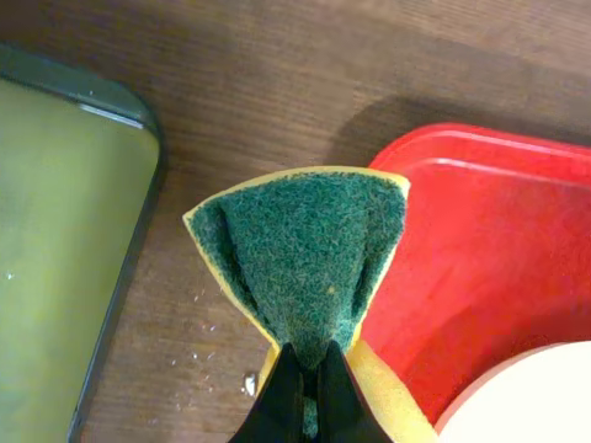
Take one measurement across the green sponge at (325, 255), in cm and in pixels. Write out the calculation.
True size ≈ 4.0 cm
Opposite edges: (277, 174), (363, 318)
Size in pixels = sqrt((363 - 277)^2 + (318 - 174)^2) = 168 px
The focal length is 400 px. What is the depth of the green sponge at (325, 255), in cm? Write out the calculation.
Depth = focal length * true size / size in pixels = 400 * 4.0 / 168 = 9.5 cm
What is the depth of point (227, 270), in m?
0.095
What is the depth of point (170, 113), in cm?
19.0
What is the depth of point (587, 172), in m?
0.207
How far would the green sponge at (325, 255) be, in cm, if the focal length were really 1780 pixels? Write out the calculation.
Depth = focal length * true size / size in pixels = 1780 * 4.0 / 168 = 42.4 cm
